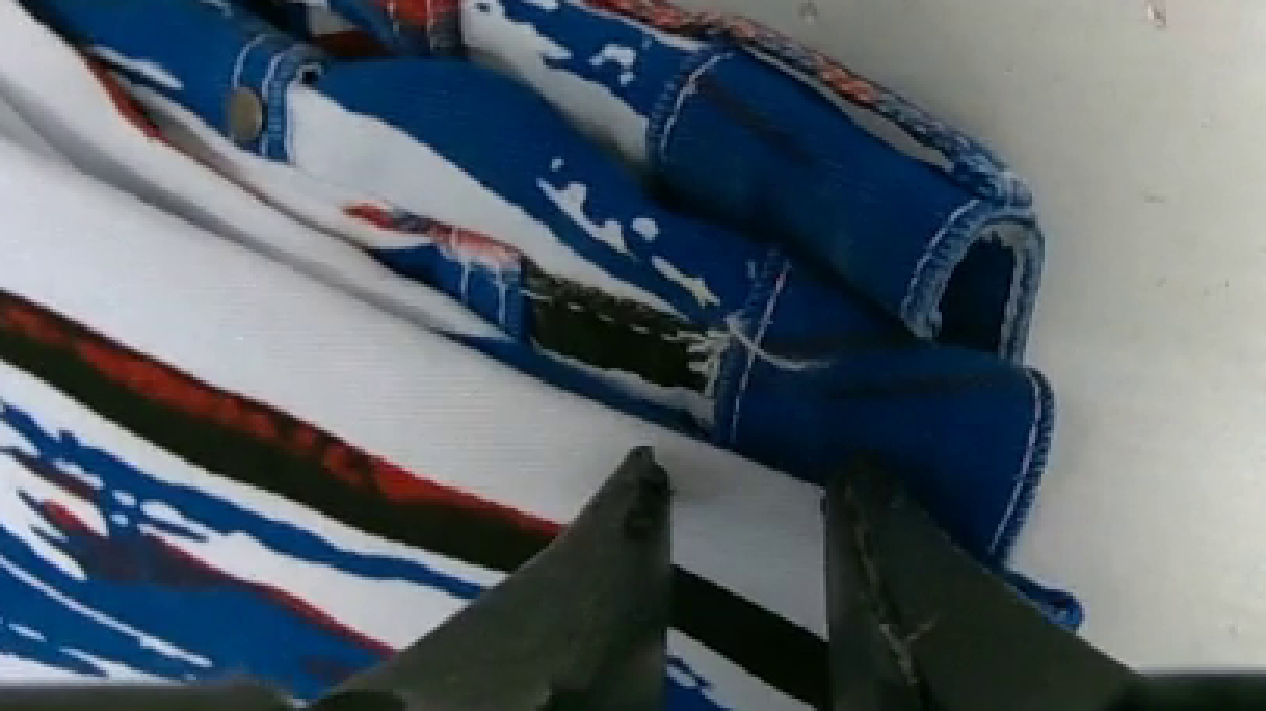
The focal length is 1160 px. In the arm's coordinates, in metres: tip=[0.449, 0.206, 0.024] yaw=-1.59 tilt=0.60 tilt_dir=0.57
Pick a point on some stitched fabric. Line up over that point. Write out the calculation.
Stitched fabric: pixel (238, 241)
Where the gripper would land: (741, 438)
Offset right in the picture ≈ -0.065 m
Offset up in the picture ≈ 0.024 m
Picture right, in the arm's axes = (cos(yaw), sin(yaw)) = (cos(-1.59), sin(-1.59)) = (-0.019, -1.000)
Picture up, in the arm's axes = (-sin(yaw), cos(yaw)) = (1.000, -0.019)
Move = offset right · picture right + offset up · picture up = -0.065 · (-0.019, -1.000) + 0.024 · (1.000, -0.019) = (0.025, 0.065) m
Goal = tip + move = (0.449, 0.206) + (0.025, 0.065) = (0.474, 0.271) m
Distance to move = √(0.025² + 0.065²) = 0.070 m
Lined up to begin with (within 0.02 m)? 0.070 ≥ 0.02, so no
